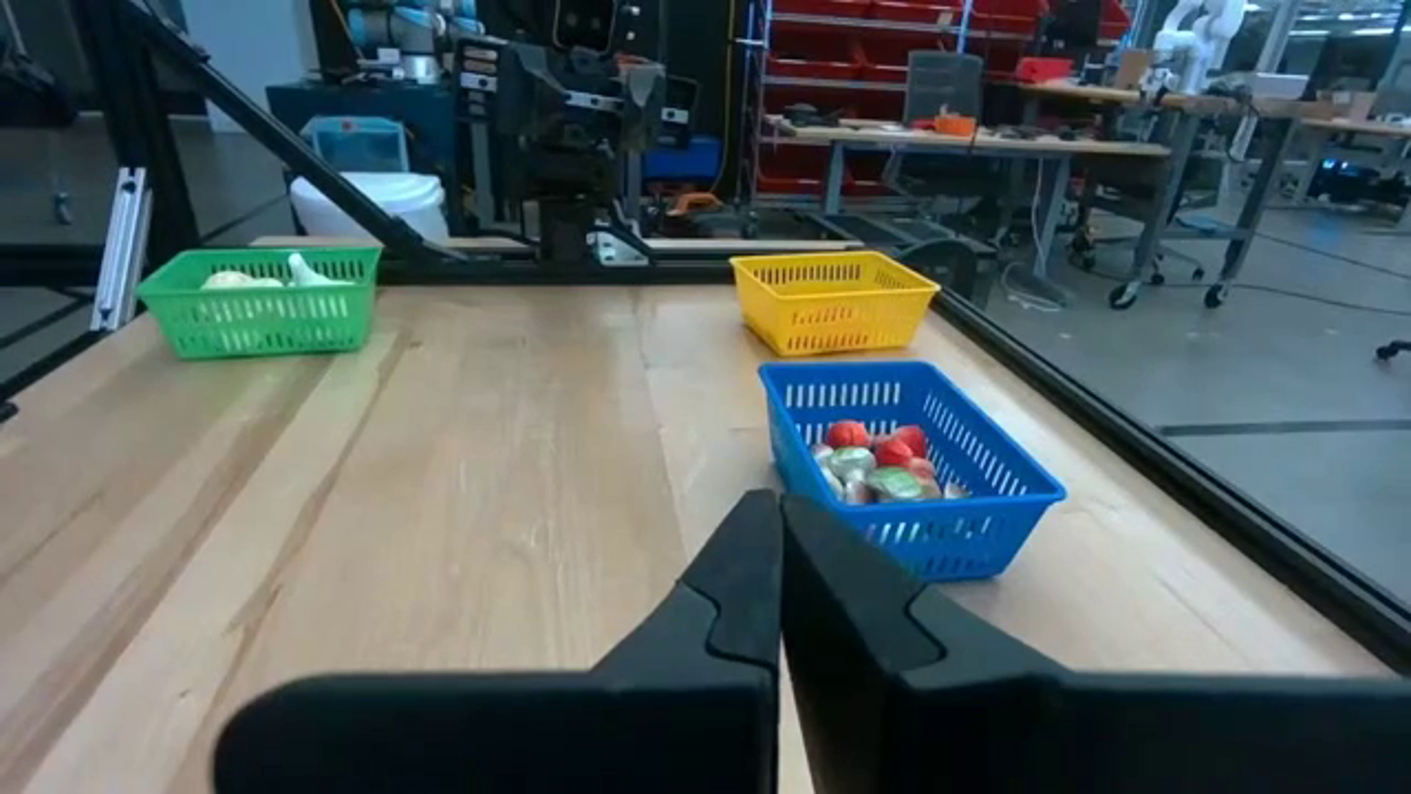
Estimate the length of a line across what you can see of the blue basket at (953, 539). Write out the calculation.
Physical size ~ 16.8 cm
Edge pixels: (784, 364), (1015, 555)
Apparent size = sqrt((1015 - 784)**2 + (555 - 364)**2) = 300 px
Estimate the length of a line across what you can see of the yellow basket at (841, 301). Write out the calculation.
Physical size ~ 15.8 cm
Edge pixels: (741, 307), (931, 298)
Apparent size = sqrt((931 - 741)**2 + (307 - 298)**2) = 190 px
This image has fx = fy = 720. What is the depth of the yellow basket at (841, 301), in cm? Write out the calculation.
Distance = focal length * physical size / apparent size = 720 * 15.8 / 190 = 59.9 cm
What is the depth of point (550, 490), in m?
0.403
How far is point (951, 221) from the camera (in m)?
3.937
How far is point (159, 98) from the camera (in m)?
0.622
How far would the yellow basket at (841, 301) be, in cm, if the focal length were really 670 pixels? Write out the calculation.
Distance = focal length * physical size / apparent size = 670 * 15.8 / 190 = 55.7 cm
